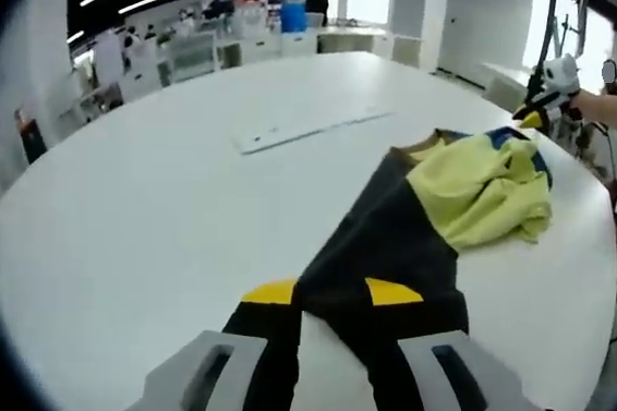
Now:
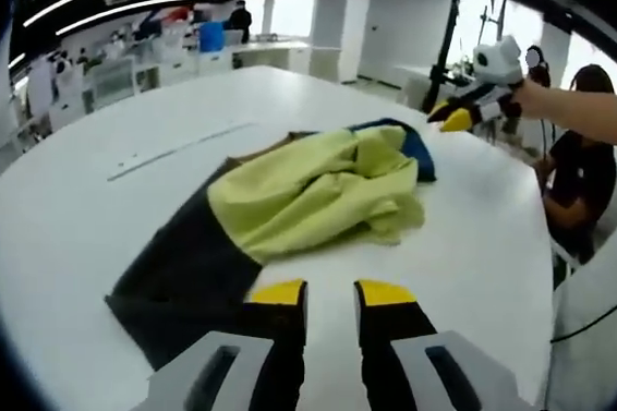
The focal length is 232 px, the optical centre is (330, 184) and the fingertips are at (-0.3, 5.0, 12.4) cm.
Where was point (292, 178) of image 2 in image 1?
[472, 178]
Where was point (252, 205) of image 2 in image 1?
[453, 200]
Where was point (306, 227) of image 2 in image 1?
[488, 223]
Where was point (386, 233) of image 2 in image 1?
[530, 233]
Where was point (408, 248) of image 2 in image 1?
[541, 247]
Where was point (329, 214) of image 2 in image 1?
[504, 214]
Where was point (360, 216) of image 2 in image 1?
[521, 218]
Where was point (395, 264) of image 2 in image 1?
[536, 261]
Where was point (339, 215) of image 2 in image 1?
[510, 216]
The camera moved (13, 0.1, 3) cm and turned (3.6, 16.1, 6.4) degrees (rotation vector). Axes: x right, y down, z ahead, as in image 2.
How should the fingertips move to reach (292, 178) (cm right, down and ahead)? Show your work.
Match in image 1: (472, 178)
Lens distortion: too large to triangulate
Depth by eye: about 23.4 cm
Right of the camera = (x - centre x) * depth / focal length = (292 - 330) * 23.4 / 232 = -3.8 cm
Down from the camera = (y - centre y) * depth / focal length = (178 - 184) * 23.4 / 232 = -0.6 cm
From the fingertips = (right, down, depth) - fingertips = (-3.8, -0.6, 23.4) - (-0.3, 5.0, 12.4) = (-3.5, -5.6, 11.0) cm
Is that point where the fingertips would close? no
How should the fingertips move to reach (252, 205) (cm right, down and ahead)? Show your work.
Match in image 1: (453, 200)
Lens distortion: too large to triangulate
Depth by eye: about 19.7 cm
Right of the camera: about -6.9 cm
Down from the camera: about 1.8 cm
From the fingertips = (right, down, depth) - fingertips = (-6.9, 1.8, 19.7) - (-0.3, 5.0, 12.4) = (-6.6, -3.2, 7.3) cm
Is that point where the fingertips would close? no
